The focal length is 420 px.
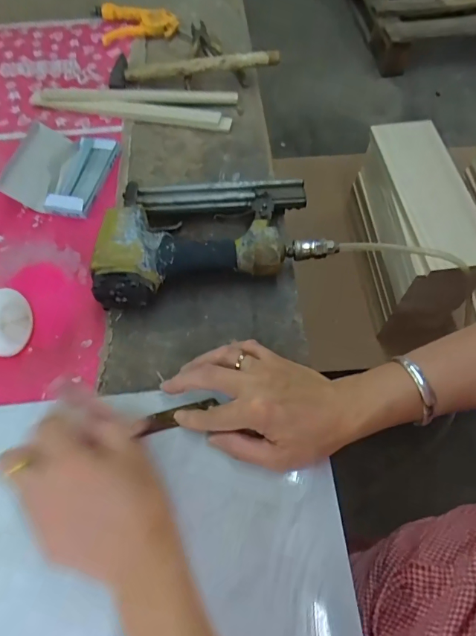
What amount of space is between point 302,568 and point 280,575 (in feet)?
0.061

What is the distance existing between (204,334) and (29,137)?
0.368 m

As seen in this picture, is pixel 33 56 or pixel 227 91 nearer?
pixel 227 91

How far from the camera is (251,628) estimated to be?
316 millimetres

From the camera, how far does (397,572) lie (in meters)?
0.381

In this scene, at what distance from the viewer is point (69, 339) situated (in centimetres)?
44.4

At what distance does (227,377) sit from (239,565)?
149mm

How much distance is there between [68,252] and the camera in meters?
0.498

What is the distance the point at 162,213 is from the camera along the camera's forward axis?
486 mm

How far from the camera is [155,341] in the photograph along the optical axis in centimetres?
43.7

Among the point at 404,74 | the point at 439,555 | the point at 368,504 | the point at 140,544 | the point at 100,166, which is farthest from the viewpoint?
the point at 404,74

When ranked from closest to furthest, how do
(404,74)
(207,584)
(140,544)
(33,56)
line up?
(140,544)
(207,584)
(33,56)
(404,74)

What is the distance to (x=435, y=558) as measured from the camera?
0.378 metres

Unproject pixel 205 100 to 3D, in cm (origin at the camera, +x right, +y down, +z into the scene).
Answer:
(-4.6, -31.1, 60.0)

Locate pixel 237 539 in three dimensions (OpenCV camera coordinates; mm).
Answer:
(0, 181, 344)

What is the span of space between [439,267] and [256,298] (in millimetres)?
258

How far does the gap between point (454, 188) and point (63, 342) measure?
1.885 ft

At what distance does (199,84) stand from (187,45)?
0.126 meters

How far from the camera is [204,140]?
0.575 meters

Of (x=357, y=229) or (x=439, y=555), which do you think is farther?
(x=357, y=229)

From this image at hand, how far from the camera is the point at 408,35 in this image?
1666 millimetres

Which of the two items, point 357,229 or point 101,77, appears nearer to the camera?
point 101,77

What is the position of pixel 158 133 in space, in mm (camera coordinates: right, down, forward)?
(-110, -255, 582)
